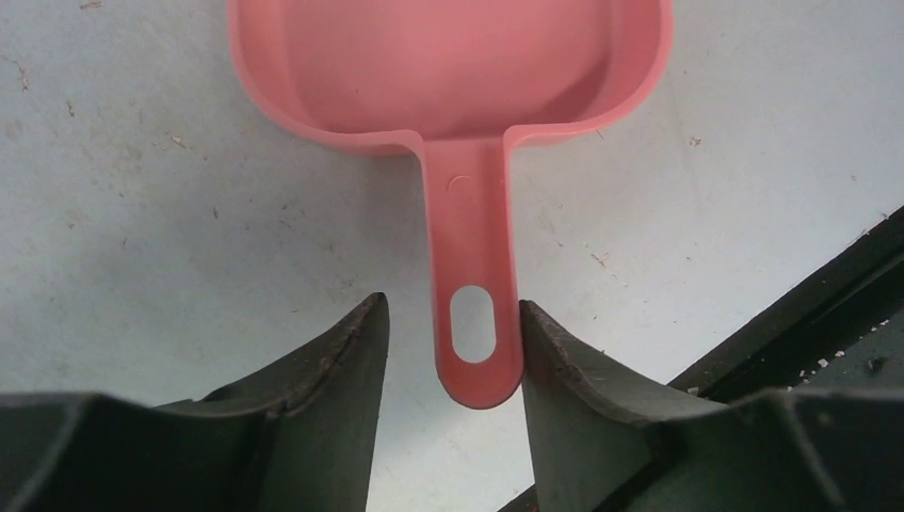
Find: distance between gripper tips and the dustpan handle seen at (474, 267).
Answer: 2.6 centimetres
